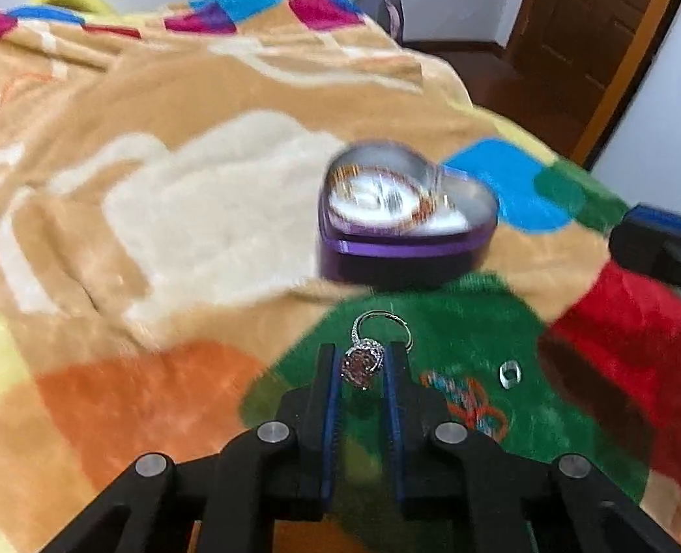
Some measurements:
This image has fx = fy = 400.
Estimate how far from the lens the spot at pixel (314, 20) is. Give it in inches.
22.6 in.
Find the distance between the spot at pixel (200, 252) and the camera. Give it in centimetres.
Its depth is about 21.1 cm.
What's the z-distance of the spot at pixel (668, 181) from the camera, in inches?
The camera is 33.3 in from the spot at pixel (668, 181).
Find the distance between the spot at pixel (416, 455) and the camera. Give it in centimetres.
Estimated at 7.7 cm.
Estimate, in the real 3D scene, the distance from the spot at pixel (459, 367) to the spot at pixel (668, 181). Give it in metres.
Around 1.152 m.
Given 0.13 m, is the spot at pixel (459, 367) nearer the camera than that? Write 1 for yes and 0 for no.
0
